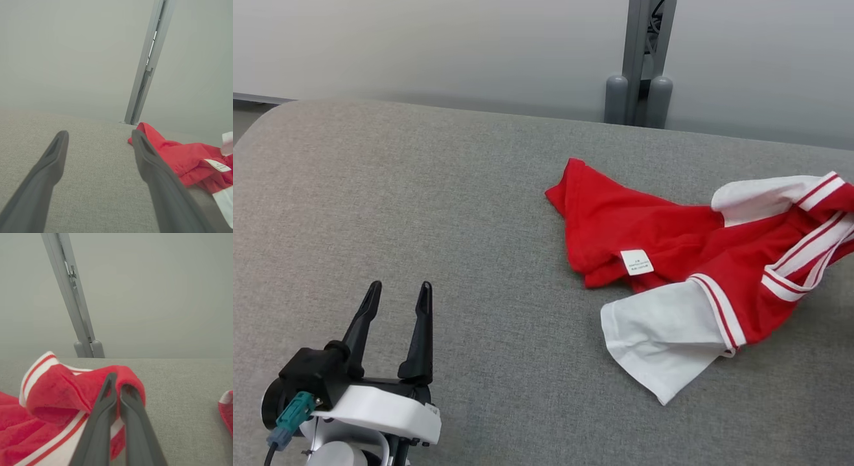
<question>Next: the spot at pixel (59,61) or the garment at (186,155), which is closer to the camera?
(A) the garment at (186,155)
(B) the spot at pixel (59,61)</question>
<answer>A</answer>
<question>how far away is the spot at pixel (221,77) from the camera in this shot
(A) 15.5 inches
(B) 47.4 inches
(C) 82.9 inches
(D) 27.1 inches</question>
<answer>D</answer>
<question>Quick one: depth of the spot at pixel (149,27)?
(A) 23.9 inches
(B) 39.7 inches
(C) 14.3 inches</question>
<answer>A</answer>
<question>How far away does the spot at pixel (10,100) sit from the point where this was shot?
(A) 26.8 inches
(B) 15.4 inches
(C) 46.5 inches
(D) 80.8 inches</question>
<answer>A</answer>
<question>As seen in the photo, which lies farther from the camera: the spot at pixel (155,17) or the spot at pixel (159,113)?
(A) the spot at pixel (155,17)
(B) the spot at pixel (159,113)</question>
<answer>B</answer>
